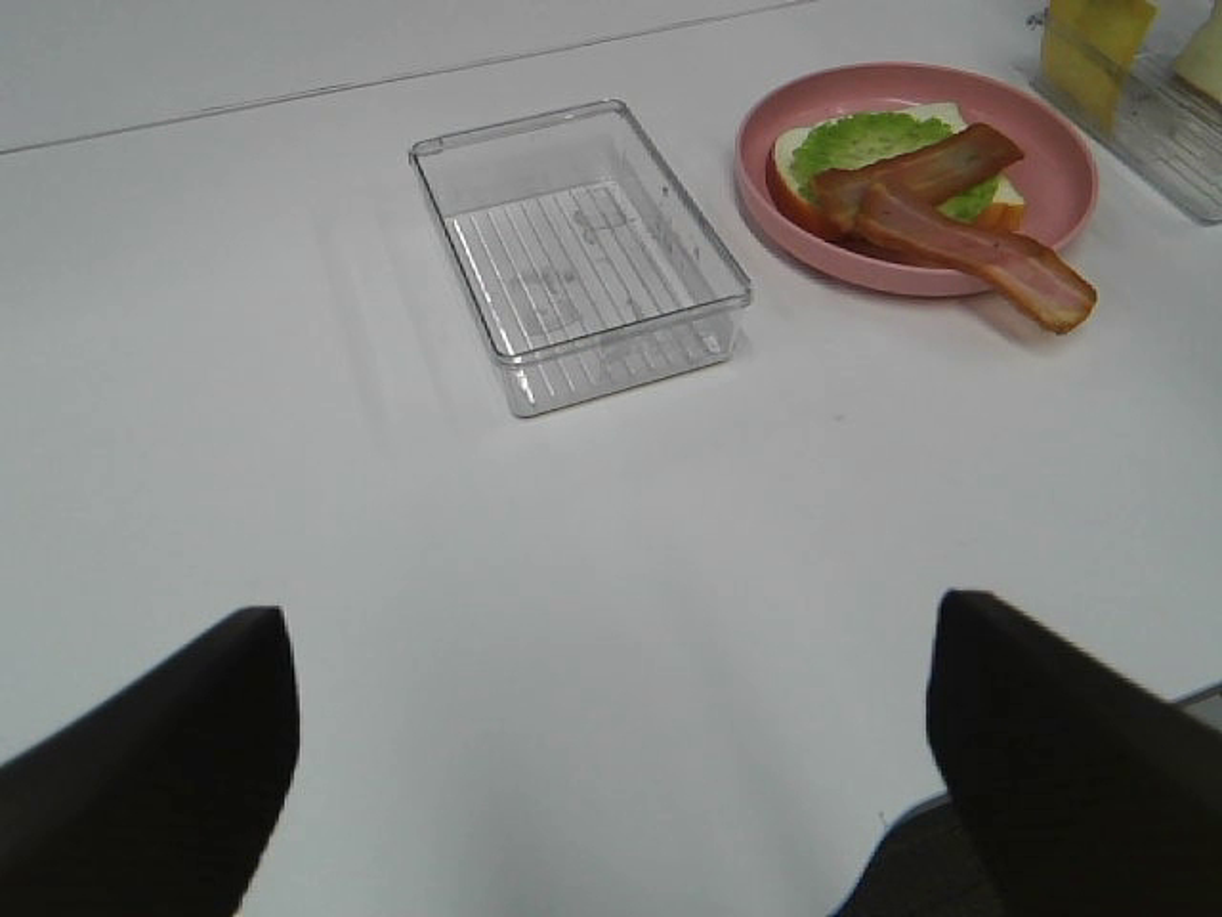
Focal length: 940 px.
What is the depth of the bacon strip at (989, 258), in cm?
48.5
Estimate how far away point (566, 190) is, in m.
0.595
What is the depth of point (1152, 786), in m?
0.077
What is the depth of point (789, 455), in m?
0.456
